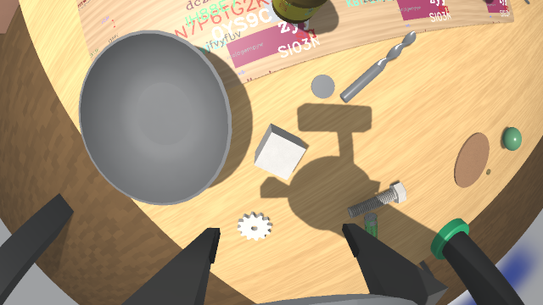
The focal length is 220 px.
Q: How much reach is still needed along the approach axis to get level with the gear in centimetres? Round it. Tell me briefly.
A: Still 12 cm.
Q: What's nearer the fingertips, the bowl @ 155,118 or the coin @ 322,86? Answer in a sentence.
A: My pick is the coin.
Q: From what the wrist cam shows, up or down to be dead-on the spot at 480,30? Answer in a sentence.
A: That's a move up.
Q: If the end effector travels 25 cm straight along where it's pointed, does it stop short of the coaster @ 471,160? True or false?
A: False.
